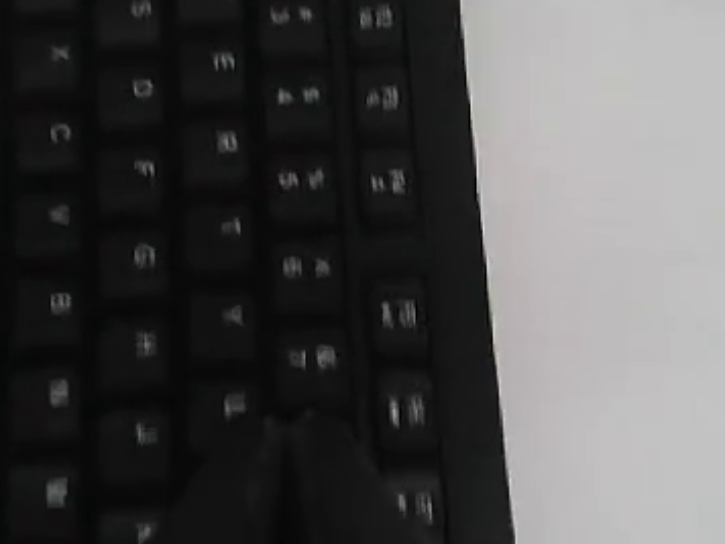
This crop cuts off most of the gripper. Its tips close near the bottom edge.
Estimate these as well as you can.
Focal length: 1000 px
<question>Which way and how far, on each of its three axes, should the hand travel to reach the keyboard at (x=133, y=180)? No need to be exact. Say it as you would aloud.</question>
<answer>Thirty-one millimetres left, eleven millimetres up, one hundred seventeen millimetres forward.</answer>
